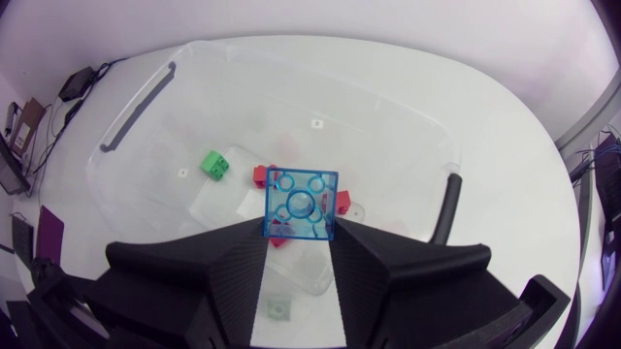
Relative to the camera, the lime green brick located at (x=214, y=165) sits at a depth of 29.2 centimetres.
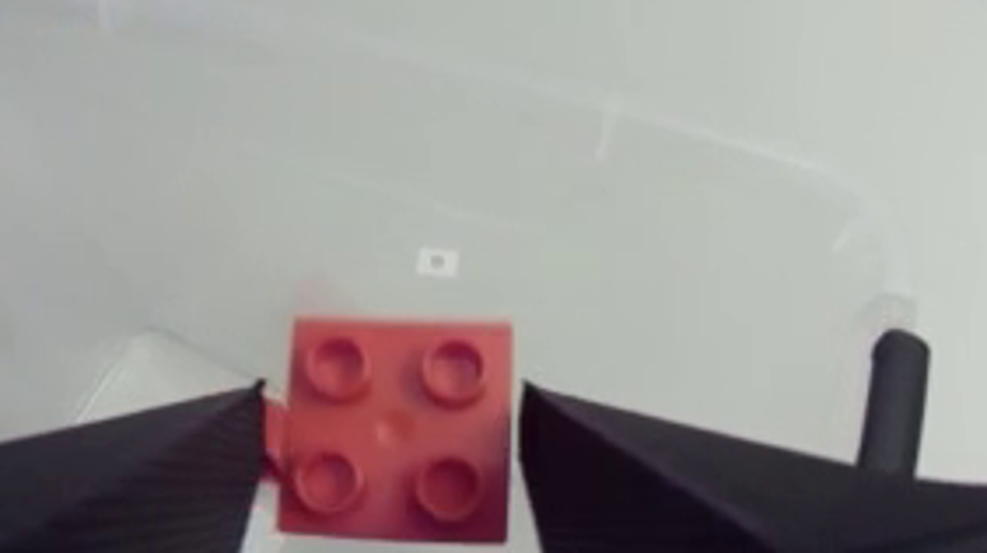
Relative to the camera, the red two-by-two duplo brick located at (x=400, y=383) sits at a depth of 12.2 centimetres.
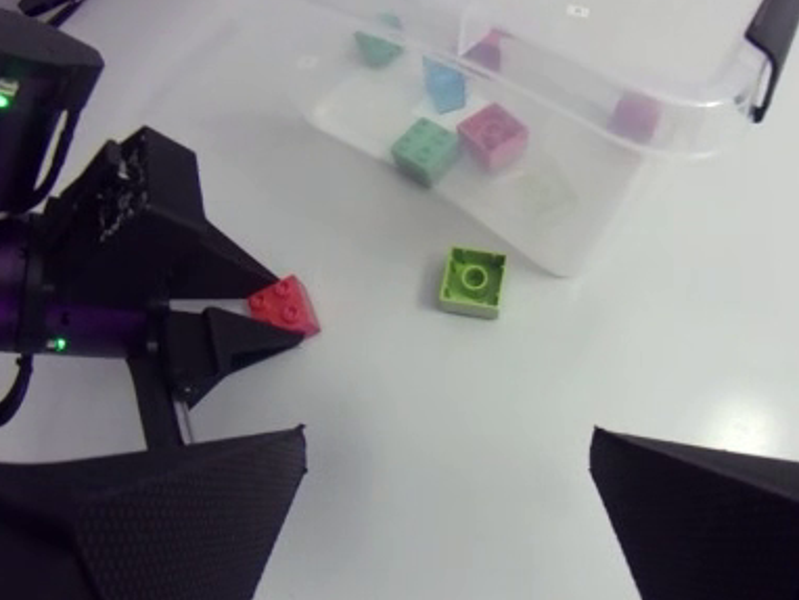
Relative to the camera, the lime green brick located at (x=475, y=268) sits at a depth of 25.2 centimetres.
